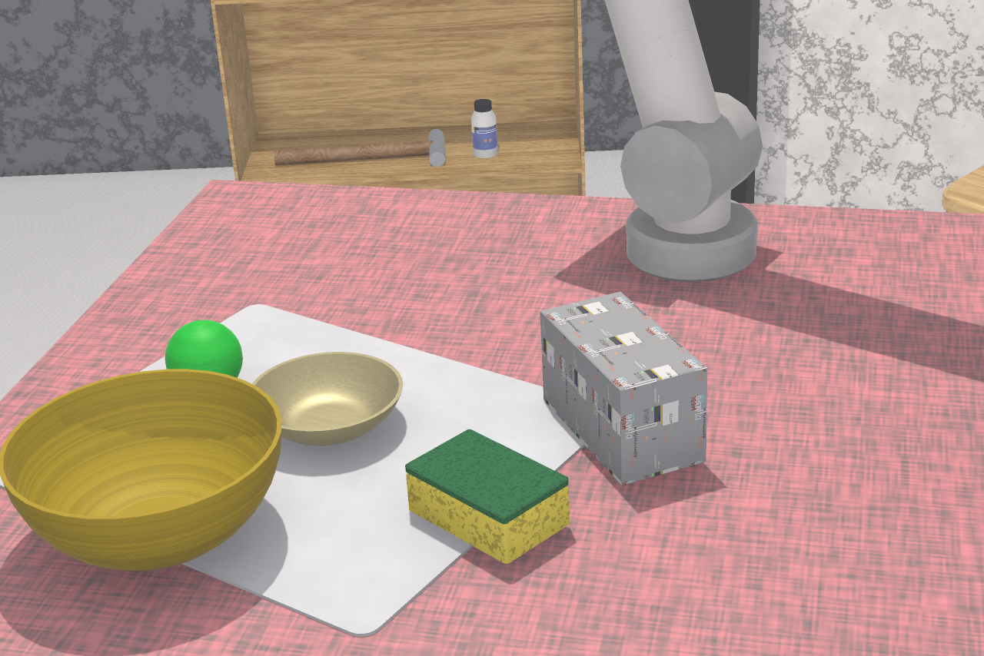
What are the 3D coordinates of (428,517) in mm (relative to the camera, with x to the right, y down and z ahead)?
(-41, 122, 1032)

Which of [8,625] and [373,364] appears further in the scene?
[373,364]

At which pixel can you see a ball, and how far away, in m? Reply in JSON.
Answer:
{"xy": [204, 349], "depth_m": 1.160}

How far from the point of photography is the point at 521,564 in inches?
39.17

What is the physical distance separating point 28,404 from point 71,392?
15.5cm

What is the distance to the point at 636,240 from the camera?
4.376 ft

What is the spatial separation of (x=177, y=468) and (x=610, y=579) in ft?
1.016

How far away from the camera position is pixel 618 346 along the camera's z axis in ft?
3.530

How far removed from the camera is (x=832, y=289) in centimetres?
129.9

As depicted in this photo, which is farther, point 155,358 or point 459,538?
point 155,358

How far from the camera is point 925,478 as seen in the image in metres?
1.055

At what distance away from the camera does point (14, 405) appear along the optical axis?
1202mm

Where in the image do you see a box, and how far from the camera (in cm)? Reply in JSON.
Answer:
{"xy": [624, 387], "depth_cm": 102.8}

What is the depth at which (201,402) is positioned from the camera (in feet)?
3.560

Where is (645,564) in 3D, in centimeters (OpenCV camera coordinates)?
(9.5, 14.6, 98.9)

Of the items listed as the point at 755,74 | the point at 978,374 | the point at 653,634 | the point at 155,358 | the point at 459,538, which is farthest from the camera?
the point at 755,74

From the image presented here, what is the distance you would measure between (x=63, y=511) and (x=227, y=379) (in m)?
0.136

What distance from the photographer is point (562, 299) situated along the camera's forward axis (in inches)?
51.54

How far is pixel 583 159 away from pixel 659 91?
1387 millimetres
